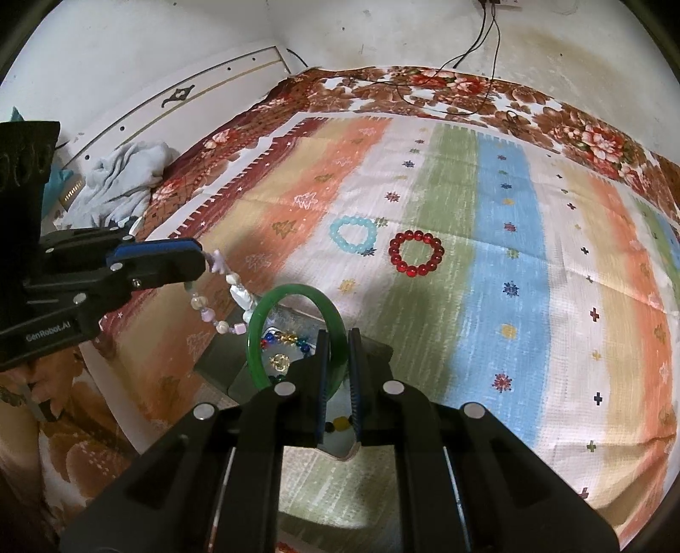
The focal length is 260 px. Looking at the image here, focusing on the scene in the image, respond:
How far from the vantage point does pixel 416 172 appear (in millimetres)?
428

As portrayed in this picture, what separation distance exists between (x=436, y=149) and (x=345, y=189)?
9.12 inches

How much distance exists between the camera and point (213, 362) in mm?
185

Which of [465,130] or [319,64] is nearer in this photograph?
[465,130]

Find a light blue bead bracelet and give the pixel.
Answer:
(353, 235)

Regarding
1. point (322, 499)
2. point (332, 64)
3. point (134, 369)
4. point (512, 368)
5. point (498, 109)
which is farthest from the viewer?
point (332, 64)

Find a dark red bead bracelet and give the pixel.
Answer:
[417,254]

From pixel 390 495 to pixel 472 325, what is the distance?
0.188m

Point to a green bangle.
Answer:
(289, 297)

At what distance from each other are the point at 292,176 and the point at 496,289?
15.68 inches

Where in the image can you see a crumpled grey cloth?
(123, 179)

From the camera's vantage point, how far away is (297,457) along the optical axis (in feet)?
0.624

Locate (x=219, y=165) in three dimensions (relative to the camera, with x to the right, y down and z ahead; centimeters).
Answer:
(-29.7, -27.2, 55.7)

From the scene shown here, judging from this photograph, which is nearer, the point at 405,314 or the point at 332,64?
the point at 405,314

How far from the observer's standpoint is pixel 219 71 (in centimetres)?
70.4

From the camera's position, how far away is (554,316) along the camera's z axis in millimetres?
232

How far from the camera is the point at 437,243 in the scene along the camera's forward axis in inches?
12.67

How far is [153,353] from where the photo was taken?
0.863ft

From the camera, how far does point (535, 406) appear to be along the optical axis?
0.179 m

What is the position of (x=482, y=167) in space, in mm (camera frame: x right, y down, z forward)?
(276, -209, 422)

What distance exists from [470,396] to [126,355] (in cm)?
42.9

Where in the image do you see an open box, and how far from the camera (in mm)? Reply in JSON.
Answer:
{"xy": [221, 353], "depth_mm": 190}
